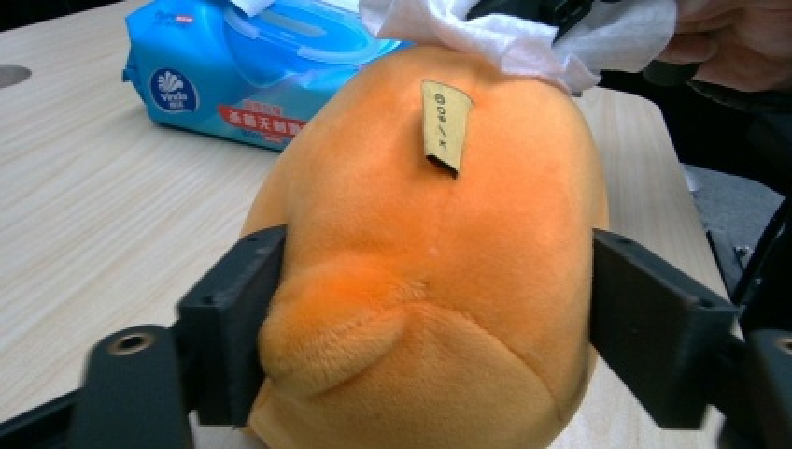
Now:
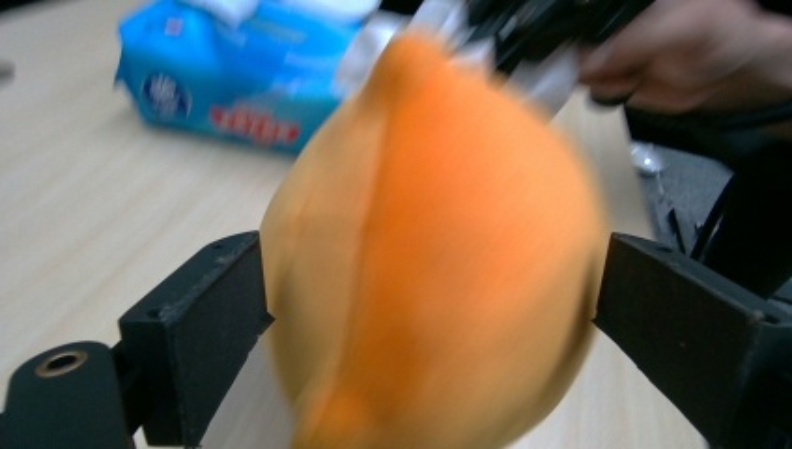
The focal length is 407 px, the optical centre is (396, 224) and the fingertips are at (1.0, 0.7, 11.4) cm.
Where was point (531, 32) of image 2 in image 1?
out of view
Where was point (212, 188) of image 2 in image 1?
[217, 187]
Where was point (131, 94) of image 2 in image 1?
[139, 86]
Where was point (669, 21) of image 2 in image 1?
out of view
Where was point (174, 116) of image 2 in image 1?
[182, 112]
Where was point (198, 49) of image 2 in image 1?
[208, 40]
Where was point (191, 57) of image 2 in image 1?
[200, 48]
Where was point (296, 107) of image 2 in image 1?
[307, 100]
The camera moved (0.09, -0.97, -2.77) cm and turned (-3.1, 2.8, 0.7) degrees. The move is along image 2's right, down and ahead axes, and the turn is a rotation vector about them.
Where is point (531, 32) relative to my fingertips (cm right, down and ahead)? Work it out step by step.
Match in image 1: out of view, so can't triangulate
Depth by eye ~ 14.8 cm
Right of the camera = (x - centre x) * depth / focal length = (531 - 396) * 14.8 / 407 = 4.9 cm
Down from the camera = (y - centre y) * depth / focal length = (32 - 224) * 14.8 / 407 = -7.0 cm
Offset = (right, down, depth) - fingertips = (4.9, -7.0, 14.8) - (1.0, 0.7, 11.4) = (3.9, -7.7, 3.4) cm
Between the fingers? no
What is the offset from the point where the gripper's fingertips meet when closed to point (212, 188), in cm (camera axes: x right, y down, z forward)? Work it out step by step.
Match in image 1: (217, 187)
Lens distortion: small
Without the rotation = (217, 187) rotated by (3.1, -2.8, -0.7) degrees = (191, 166)
Disparity in y = 166 - 188 = -22 px
Pixels from centre = 166 - 224 = -58 px
Depth = (focal length * move down - pixels from centre * move ahead) / disparity = (407 * (-0.97) - (-58) * (-2.77)) / (-22) = (-394.79 - 160.66) / (-22) = -555.45 / (-22) = 25.2 cm
Right of the camera = (x - centre x) * depth / focal length = (212 - 396) * 25.2 / 407 = -11.4 cm
Down from the camera = (y - centre y) * depth / focal length = (188 - 224) * 25.2 / 407 = -2.2 cm
Offset = (right, down, depth) - fingertips = (-11.4, -2.2, 25.2) - (1.0, 0.7, 11.4) = (-12.4, -2.9, 13.8) cm
Between the fingers? no
